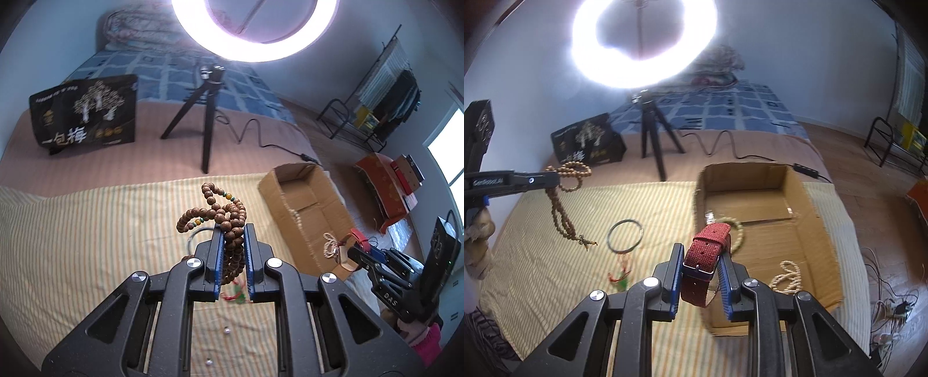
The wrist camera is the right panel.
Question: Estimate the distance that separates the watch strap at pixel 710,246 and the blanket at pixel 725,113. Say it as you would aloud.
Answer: Seventy-two centimetres

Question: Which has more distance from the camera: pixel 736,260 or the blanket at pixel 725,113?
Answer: The blanket at pixel 725,113

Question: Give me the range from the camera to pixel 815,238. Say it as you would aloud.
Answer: Twenty-two centimetres

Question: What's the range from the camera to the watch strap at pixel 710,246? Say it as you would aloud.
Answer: Eleven centimetres

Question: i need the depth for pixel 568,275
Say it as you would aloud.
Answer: Twenty-four centimetres

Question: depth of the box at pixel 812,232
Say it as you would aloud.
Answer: Twenty-three centimetres

